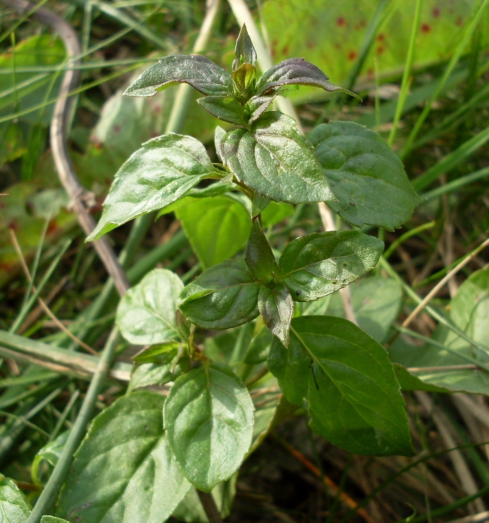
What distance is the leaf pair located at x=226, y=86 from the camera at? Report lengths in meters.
About 0.161 meters
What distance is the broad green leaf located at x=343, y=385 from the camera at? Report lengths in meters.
About 0.173 meters
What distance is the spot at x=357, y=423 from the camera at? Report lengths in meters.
About 0.174 meters
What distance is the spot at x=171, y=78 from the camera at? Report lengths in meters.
About 0.154 meters
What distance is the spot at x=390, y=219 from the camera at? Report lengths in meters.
About 0.167 meters
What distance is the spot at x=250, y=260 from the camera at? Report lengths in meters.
About 0.165 meters
